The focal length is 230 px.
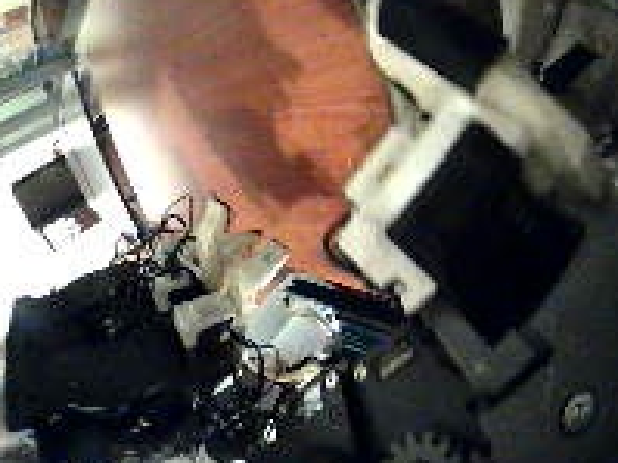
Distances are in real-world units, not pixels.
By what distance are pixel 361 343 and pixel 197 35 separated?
22.77 inches

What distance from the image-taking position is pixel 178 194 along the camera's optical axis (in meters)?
0.430

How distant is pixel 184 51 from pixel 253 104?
0.136 meters

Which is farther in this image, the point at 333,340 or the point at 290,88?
the point at 333,340

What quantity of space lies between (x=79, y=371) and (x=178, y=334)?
0.192 ft

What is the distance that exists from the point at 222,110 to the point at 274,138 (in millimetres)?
85

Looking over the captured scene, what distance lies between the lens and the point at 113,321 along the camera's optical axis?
0.322 ft

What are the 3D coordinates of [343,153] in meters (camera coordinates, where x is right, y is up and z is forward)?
(0.034, 0.073, 0.219)

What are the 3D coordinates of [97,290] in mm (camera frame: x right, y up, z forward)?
(-135, -41, 111)

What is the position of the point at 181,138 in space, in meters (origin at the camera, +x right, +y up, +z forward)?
(-0.202, 0.154, 0.327)

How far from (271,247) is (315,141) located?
131 millimetres

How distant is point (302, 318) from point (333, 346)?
0.103 m

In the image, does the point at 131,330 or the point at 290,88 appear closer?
the point at 131,330

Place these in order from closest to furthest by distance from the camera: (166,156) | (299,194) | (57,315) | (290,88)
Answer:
(57,315), (290,88), (299,194), (166,156)

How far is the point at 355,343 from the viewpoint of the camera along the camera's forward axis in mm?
466

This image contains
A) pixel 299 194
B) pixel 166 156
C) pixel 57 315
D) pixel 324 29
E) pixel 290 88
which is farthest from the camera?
pixel 166 156

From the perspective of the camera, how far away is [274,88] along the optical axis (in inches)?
8.31

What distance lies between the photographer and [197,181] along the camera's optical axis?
1.209 ft

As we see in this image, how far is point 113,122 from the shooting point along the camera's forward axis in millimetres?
433

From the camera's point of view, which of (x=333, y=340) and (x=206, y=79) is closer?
(x=206, y=79)

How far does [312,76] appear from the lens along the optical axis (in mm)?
188

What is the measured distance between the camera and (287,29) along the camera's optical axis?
0.555ft

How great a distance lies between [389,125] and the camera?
0.183 m
